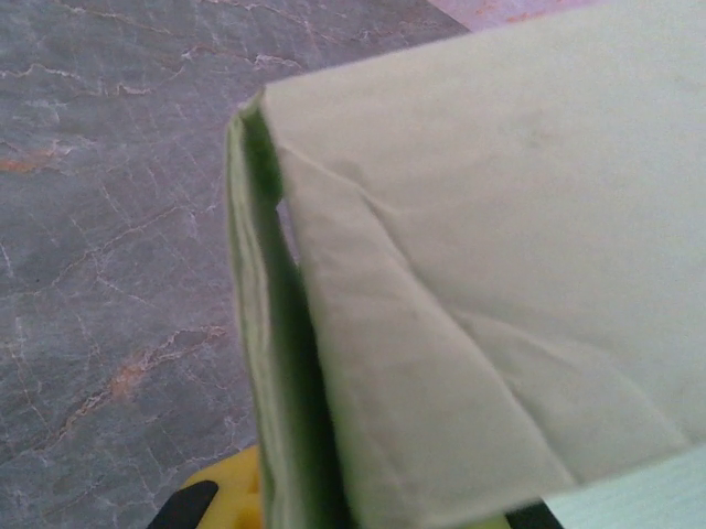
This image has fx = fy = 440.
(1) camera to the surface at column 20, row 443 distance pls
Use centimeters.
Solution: ~15.8cm
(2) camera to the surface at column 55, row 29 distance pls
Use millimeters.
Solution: ~200mm
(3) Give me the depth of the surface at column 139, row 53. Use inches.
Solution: ~8.9in
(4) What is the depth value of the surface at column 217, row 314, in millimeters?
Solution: ~220mm
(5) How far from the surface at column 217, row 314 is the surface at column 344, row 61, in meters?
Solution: ~0.227m
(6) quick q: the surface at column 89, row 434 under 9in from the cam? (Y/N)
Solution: Y
